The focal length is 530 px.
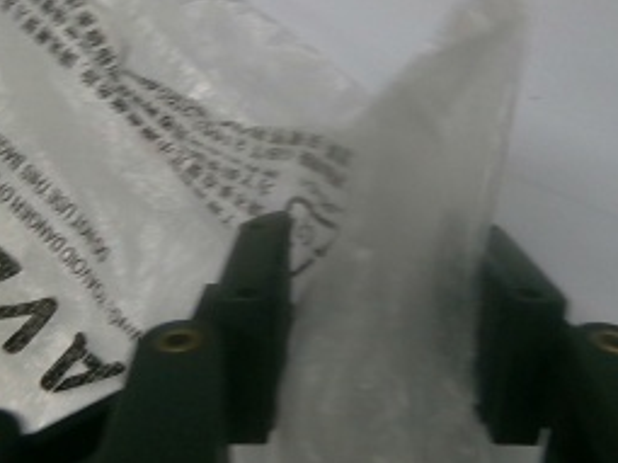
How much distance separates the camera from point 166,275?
0.488ft

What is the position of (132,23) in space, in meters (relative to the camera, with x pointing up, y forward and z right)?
(0.066, 0.168, -0.055)

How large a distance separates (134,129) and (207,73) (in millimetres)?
28

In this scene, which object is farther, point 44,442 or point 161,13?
point 161,13

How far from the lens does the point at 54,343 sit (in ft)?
0.47

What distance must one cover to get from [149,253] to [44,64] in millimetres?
70

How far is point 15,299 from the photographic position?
148 mm

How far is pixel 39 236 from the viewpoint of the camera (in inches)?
6.15

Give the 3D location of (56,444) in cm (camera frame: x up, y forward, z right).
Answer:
(-2.6, 6.4, -3.1)

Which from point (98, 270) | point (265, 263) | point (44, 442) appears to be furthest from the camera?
point (98, 270)

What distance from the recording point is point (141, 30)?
16.8 cm

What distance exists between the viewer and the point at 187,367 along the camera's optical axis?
66mm

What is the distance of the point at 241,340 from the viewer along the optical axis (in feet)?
0.25

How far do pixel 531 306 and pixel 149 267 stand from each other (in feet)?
0.36

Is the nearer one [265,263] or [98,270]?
[265,263]

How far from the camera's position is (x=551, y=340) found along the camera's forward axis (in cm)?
7.4

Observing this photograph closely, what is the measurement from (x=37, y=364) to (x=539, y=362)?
0.13 metres

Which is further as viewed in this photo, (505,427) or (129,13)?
(129,13)

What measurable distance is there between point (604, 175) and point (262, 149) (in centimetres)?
10.4

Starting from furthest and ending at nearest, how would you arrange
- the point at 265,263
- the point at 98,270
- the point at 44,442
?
1. the point at 98,270
2. the point at 265,263
3. the point at 44,442

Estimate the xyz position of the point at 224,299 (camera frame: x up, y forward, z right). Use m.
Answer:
(-0.010, 0.077, -0.012)

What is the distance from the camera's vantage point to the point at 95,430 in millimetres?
68

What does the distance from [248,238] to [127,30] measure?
10.6cm
